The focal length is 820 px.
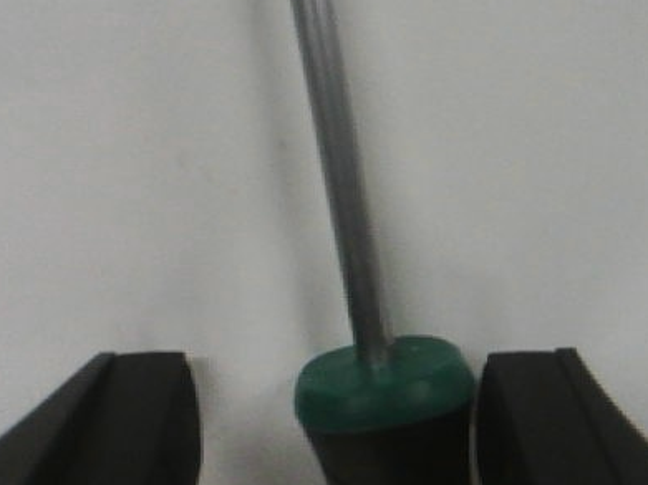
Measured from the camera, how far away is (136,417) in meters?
0.10

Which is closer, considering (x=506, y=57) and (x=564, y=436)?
(x=564, y=436)

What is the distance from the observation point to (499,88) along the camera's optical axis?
0.13m

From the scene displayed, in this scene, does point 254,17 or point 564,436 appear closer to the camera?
point 564,436

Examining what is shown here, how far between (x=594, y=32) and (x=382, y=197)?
0.04 metres

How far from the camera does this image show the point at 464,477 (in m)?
0.11

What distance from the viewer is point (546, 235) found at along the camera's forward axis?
132 millimetres

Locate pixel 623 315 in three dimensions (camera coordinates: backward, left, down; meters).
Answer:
(-0.135, -0.049, 0.012)

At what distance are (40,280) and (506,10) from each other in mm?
83

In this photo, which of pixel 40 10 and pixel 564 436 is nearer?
pixel 564 436

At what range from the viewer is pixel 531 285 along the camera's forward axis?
5.23 inches

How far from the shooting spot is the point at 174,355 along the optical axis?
0.374 ft

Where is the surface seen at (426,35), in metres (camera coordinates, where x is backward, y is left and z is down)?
(-0.125, -0.016, -0.032)

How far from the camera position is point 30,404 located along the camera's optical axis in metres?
0.13

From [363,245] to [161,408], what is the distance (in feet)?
0.12

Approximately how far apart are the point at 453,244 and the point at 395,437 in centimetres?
3.5

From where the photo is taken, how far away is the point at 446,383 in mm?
113

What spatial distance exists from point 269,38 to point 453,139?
0.108 feet

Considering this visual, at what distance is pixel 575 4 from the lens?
12.6cm

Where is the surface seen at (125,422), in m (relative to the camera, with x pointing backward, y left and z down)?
(-0.099, 0.024, 0.021)

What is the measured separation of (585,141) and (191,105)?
0.06 meters
